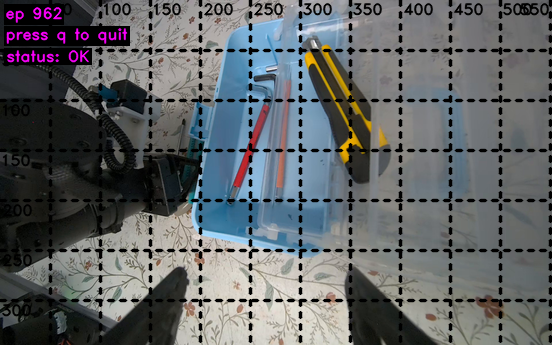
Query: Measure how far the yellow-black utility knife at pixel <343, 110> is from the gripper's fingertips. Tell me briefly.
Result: Around 149mm, I'd say.
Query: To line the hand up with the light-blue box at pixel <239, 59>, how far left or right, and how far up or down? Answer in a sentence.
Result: The move is 38mm left and 93mm up.
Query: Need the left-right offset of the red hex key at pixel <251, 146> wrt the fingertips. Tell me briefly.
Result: Approximately 20mm left.
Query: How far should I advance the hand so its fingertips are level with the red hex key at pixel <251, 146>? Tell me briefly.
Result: Close to 216mm.
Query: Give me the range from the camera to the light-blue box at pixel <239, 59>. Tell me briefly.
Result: Looks like 299mm.
